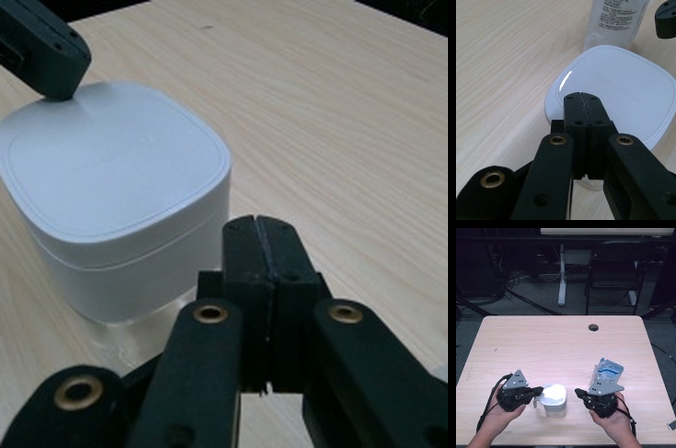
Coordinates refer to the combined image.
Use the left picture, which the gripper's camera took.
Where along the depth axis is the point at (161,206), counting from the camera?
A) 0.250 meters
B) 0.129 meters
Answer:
B
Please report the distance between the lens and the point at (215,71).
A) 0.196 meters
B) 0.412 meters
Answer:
B
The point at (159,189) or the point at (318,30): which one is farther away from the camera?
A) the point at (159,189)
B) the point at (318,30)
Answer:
B
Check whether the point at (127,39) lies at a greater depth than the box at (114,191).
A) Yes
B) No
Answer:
A
